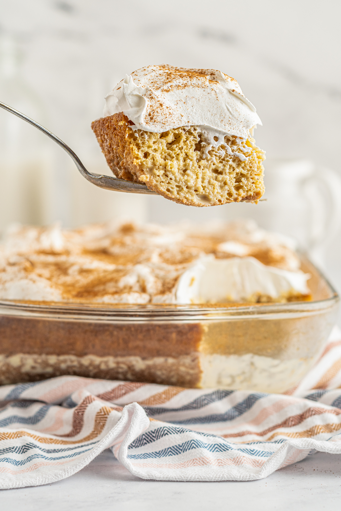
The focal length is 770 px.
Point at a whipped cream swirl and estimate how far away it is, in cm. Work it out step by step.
Position in the image: (183, 102)
Edges: (111, 92), (255, 112)
Span in the image = sqrt((255 - 111)**2 + (112 - 92)**2) = 145 px
Physical span ~ 6.0 cm
Depth = focal length * physical span / span in the image = 770 * 6.0 / 145 = 31.9 cm
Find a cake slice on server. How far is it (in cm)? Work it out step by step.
Position in the image: (183, 135)
Edges: (105, 98), (263, 171)
Span in the image = sqrt((263 - 105)**2 + (171 - 98)**2) = 174 px
Physical span ~ 7.2 cm
Depth = focal length * physical span / span in the image = 770 * 7.2 / 174 = 31.9 cm
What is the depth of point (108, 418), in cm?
33.3
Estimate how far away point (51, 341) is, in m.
0.366
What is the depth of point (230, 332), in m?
0.364
